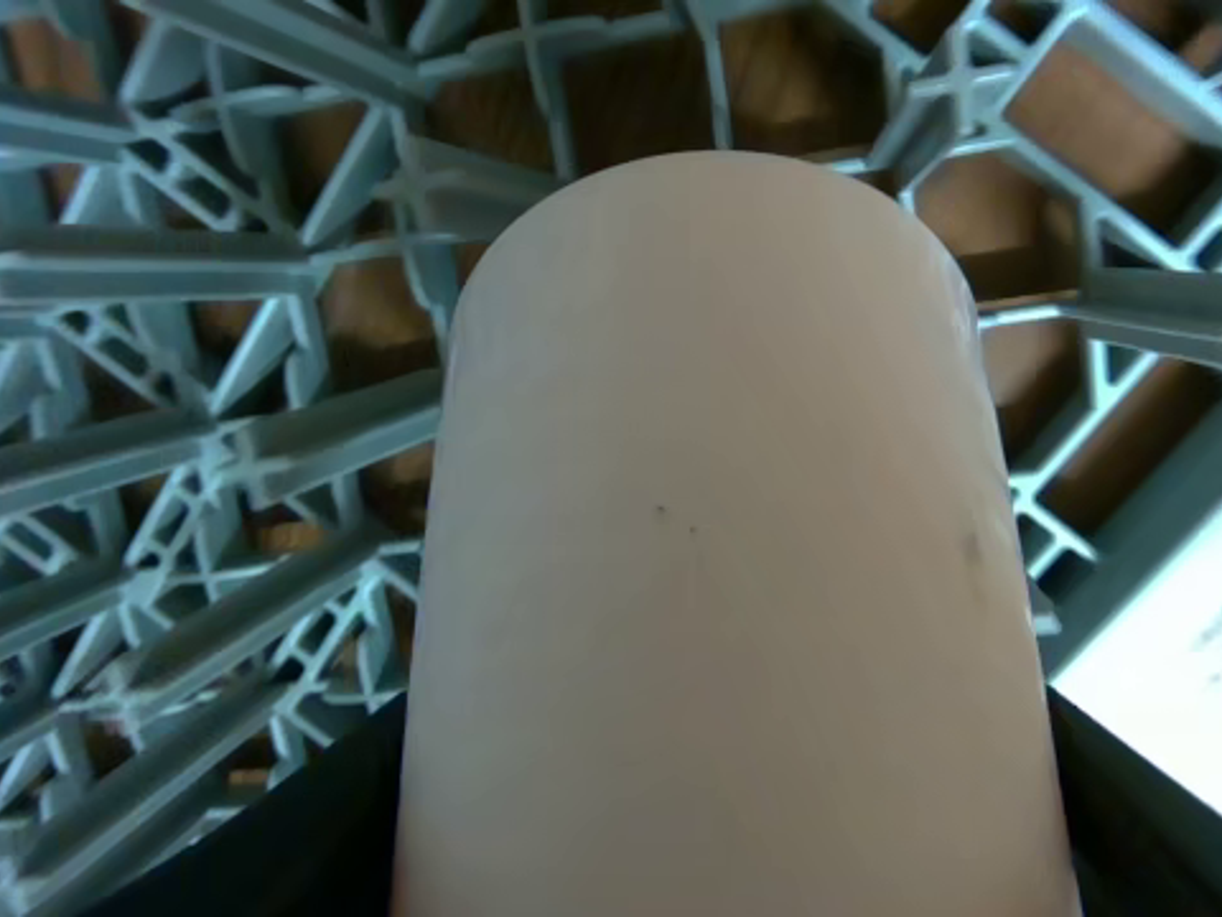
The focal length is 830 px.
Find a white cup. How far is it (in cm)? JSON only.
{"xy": [711, 510], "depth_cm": 7.1}
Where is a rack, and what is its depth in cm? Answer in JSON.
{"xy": [151, 383], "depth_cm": 21.0}
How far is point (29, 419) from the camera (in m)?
0.223
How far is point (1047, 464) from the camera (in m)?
0.184
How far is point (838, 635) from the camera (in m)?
0.068
